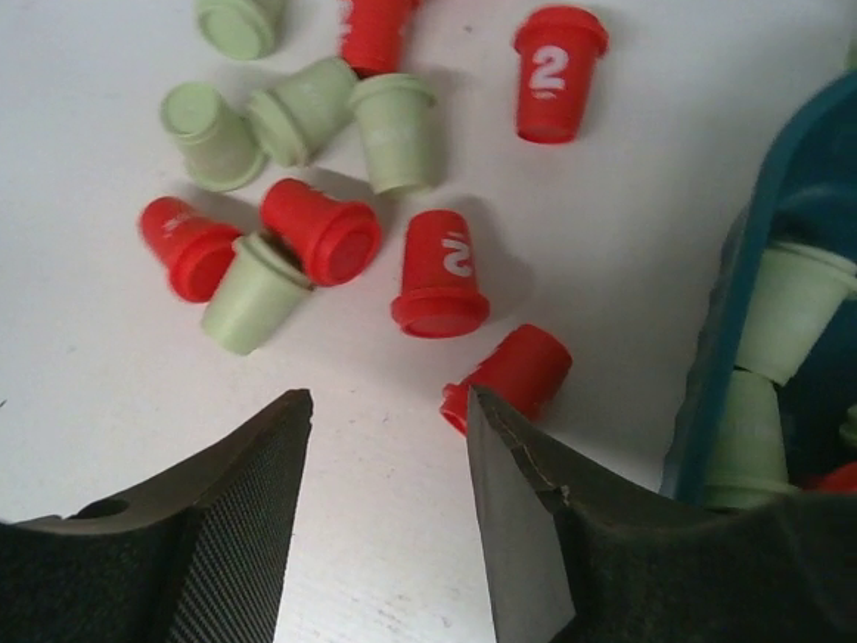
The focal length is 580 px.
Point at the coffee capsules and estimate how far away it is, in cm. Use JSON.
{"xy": [319, 233], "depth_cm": 21.2}
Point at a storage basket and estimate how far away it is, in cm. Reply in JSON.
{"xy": [797, 199], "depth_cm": 20.9}
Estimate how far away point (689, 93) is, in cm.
22.9
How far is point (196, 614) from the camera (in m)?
0.069
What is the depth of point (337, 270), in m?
0.226
